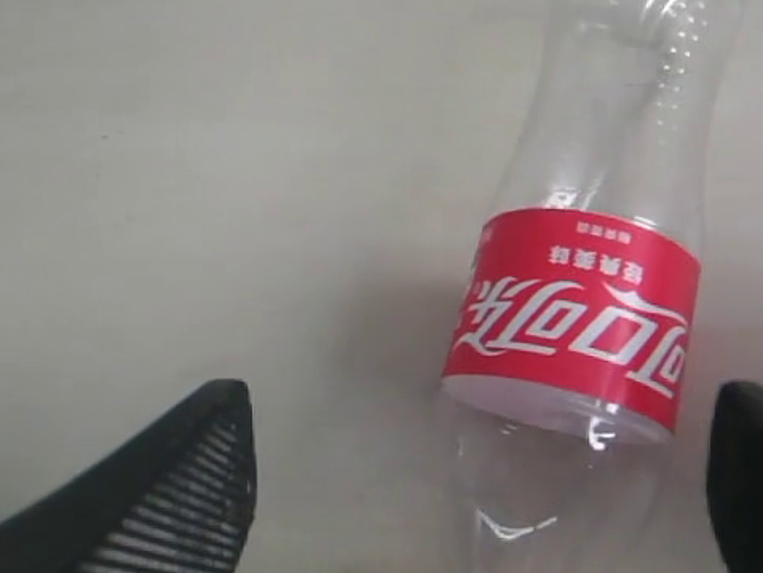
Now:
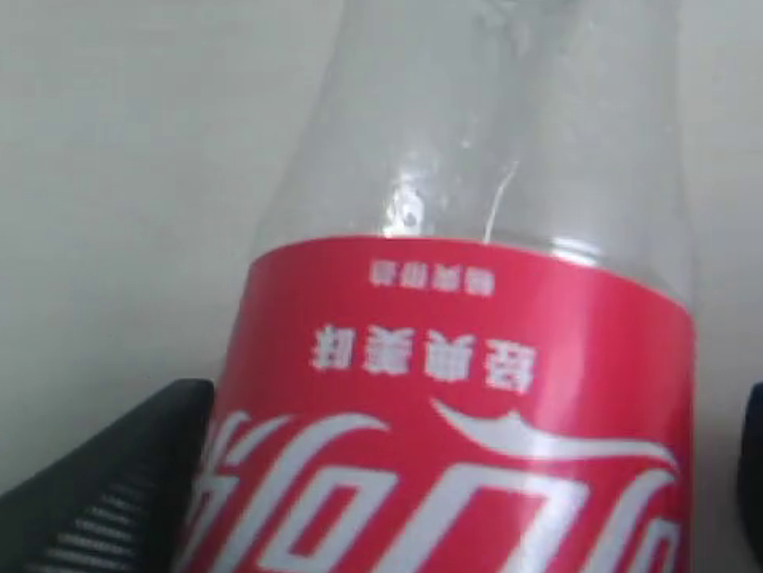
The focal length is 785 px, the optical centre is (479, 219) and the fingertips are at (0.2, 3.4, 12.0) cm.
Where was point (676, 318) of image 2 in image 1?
[694, 264]
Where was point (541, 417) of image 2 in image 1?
[643, 294]
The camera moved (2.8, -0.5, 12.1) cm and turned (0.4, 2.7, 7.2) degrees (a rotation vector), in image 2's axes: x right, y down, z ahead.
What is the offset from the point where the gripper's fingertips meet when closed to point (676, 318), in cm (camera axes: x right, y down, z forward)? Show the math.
Match in image 1: (694, 264)
Lens distortion: small
With the camera's turn undone = (694, 264) rotated by (-0.4, -2.7, -7.2) degrees = (659, 244)
Parallax in y = 244 - 318 = -74 px
Pixels from centre = 244 - 219 = 25 px
Depth = (focal length * move down - pixels from centre * move ahead) / parallax = (785 * (-0.5) - 25 * 12.1) / (-74) = (-392.5 - 302.5) / (-74) = -695 / (-74) = 9.4 cm
Right of the camera = (x - centre x) * depth / focal length = (676 - 479) * 9.4 / 785 = 2.4 cm
Down from the camera = (y - centre y) * depth / focal length = (318 - 219) * 9.4 / 785 = 1.2 cm
Offset = (right, down, depth) - fingertips = (2.4, 1.2, 9.4) - (0.2, 3.4, 12.0) = (2.2, -2.2, -2.6) cm
Between the fingers? no
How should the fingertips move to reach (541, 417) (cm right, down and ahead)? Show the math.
Match in image 1: (643, 294)
Lens distortion: small
With the camera's turn undone = (643, 294) rotated by (-0.4, -2.7, -7.2) degrees = (613, 280)
Parallax in y = 280 - 417 = -137 px
Pixels from centre = 280 - 219 = 61 px
Depth = (focal length * move down - pixels from centre * move ahead) / parallax = (785 * (-0.5) - 61 * 12.1) / (-137) = (-392.5 - 738.1) / (-137) = -1130.6 / (-137) = 8.3 cm
Right of the camera = (x - centre x) * depth / focal length = (541 - 479) * 8.3 / 785 = 0.7 cm
Down from the camera = (y - centre y) * depth / focal length = (417 - 219) * 8.3 / 785 = 2.1 cm
Offset = (right, down, depth) - fingertips = (0.7, 2.1, 8.3) - (0.2, 3.4, 12.0) = (0.5, -1.3, -3.7) cm
Between the fingers? no
